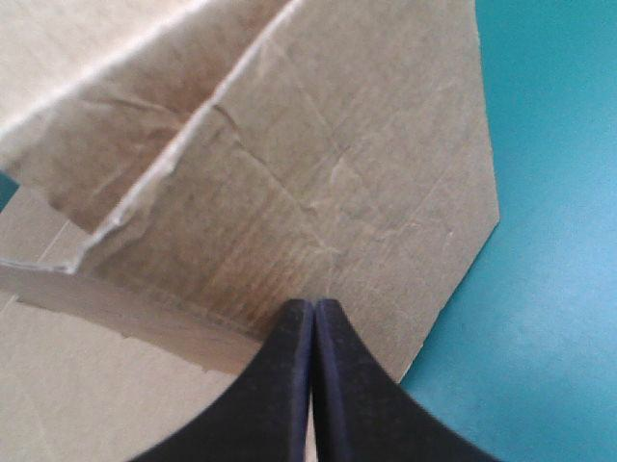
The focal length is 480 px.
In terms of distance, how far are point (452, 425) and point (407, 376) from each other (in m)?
0.028

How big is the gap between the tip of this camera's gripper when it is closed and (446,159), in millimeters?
70

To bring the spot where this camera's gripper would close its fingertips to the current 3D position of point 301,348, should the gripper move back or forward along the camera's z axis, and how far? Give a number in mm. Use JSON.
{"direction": "back", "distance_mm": 30}

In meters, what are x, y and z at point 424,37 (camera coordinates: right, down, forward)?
(0.027, -0.040, 0.111)

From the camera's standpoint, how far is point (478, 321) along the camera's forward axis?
0.225 metres

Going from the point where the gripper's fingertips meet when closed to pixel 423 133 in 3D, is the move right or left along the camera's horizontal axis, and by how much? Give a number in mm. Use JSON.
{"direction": "right", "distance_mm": 31}

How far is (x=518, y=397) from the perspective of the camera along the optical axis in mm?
209

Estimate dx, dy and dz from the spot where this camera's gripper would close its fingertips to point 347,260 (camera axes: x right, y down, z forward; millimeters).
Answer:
(10, -18, 11)

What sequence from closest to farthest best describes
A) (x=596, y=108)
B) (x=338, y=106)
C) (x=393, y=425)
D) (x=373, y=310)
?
(x=393, y=425), (x=338, y=106), (x=373, y=310), (x=596, y=108)

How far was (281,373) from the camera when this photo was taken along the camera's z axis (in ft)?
0.273

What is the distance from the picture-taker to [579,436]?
0.195 meters

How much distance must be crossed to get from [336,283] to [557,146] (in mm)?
158

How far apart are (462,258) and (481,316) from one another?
0.033m

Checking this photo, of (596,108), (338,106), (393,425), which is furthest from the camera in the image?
(596,108)

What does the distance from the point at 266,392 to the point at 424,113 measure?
0.274ft

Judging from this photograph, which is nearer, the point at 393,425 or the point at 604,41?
the point at 393,425

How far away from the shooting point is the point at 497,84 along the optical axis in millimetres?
256

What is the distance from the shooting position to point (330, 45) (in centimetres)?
9.3

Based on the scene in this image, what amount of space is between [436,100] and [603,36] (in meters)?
0.167

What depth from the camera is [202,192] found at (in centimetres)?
8.7

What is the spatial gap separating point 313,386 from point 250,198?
0.142 feet

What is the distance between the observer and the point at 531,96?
246 mm

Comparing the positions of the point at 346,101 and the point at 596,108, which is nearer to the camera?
the point at 346,101

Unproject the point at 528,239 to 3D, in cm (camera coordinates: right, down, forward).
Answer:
(10.4, 1.4, 22.6)

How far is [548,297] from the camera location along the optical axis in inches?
8.47

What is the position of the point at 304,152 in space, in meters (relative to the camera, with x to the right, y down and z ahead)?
(-0.001, -0.012, 0.102)

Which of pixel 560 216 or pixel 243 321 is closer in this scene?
pixel 243 321
